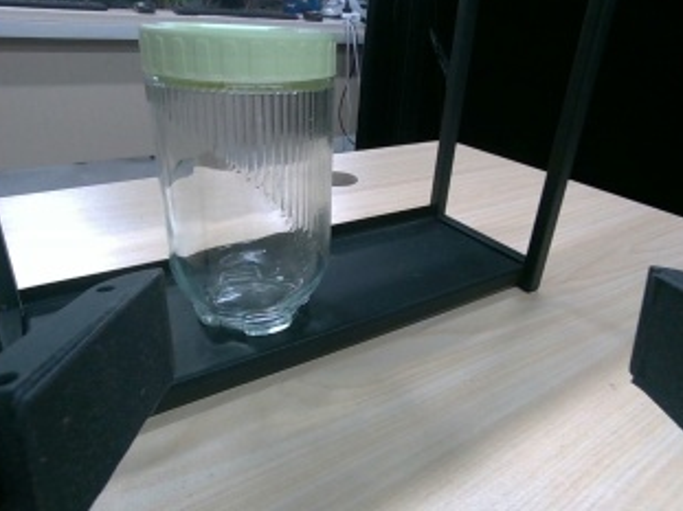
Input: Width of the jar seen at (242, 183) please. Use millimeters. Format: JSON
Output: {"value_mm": 73}
